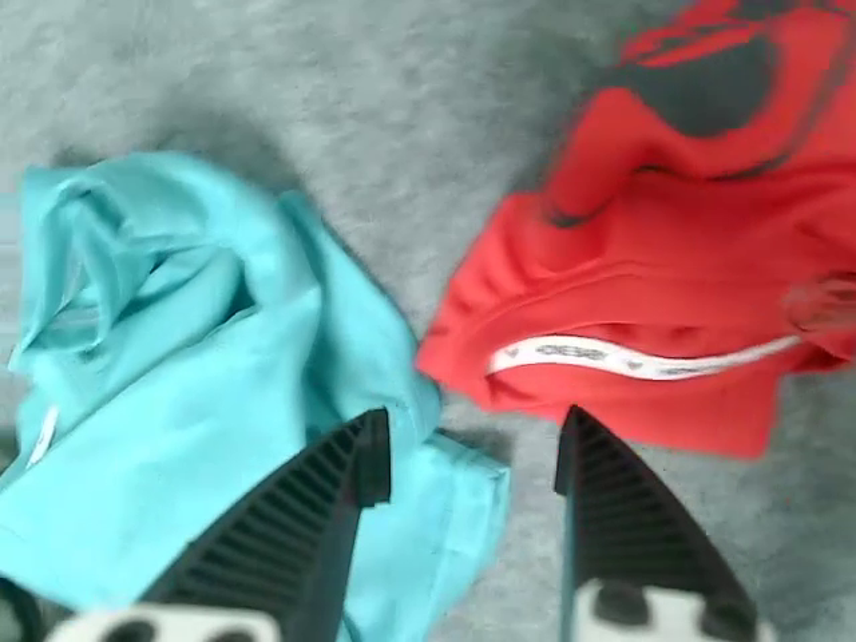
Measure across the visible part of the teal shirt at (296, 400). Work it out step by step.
True size ≈ 16.2 cm
Edges: (30, 380), (440, 411)
Size in pixels = √((440 − 30)² + (411 − 380)²) = 411 px
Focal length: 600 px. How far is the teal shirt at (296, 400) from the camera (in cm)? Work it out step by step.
Distance from the camera = focal length × true size / size in pixels = 600 × 16.2 / 411 = 23.6 cm
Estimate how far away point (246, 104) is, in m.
0.231
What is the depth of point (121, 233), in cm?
19.2
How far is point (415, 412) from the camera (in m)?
0.232
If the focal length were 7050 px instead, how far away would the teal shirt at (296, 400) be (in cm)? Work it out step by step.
Distance from the camera = focal length × true size / size in pixels = 7050 × 16.2 / 411 = 277.9 cm
